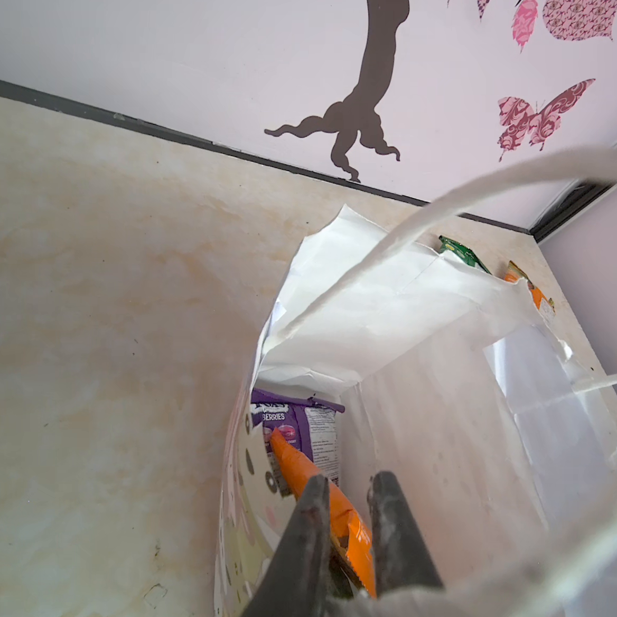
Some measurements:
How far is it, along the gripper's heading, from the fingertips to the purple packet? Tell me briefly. I'd say 7.2 inches.
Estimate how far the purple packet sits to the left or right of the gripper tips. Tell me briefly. 1.6 inches to the left.
